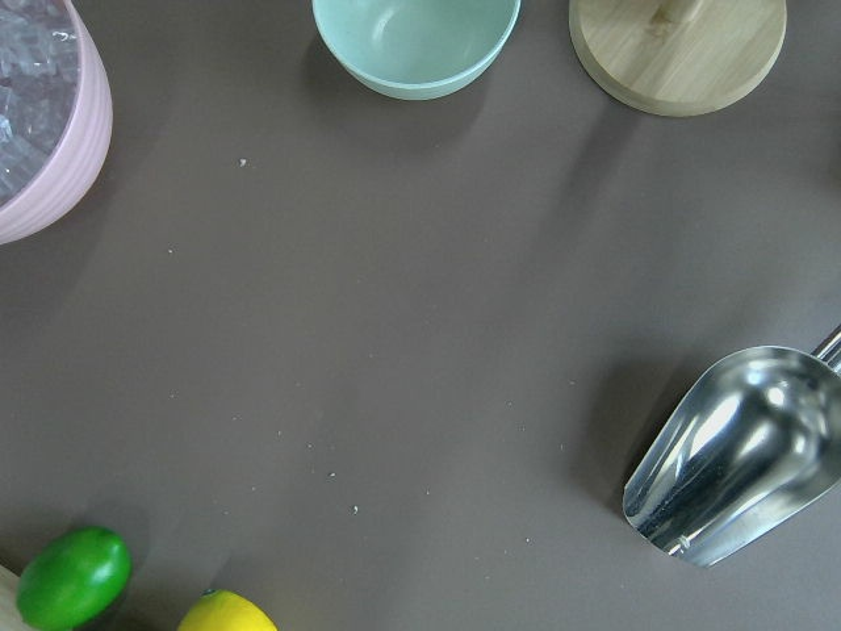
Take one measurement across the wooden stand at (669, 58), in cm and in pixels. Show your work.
True size ~ 13.3 cm
Edge pixels: (580, 58), (775, 58)
Apparent size = 775 - 580 = 195 px
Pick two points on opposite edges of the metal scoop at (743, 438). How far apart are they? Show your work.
True size ~ 9.8 cm
Edge pixels: (703, 374), (793, 515)
Apparent size = sqrt((793 - 703)**2 + (515 - 374)**2) = 167 px
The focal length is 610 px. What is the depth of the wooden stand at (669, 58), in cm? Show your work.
Distance from the camera = focal length * true size / apparent size = 610 * 13.3 / 195 = 41.6 cm
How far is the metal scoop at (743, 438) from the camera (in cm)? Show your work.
Distance from the camera = focal length * true size / apparent size = 610 * 9.8 / 167 = 35.8 cm
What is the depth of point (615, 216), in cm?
41.9
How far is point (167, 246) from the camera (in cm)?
43.2
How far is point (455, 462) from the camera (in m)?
0.402
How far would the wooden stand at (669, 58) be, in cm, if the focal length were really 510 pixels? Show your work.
Distance from the camera = focal length * true size / apparent size = 510 * 13.3 / 195 = 34.8 cm
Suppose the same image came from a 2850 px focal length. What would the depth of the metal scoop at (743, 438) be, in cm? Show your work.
Distance from the camera = focal length * true size / apparent size = 2850 * 9.8 / 167 = 167.2 cm
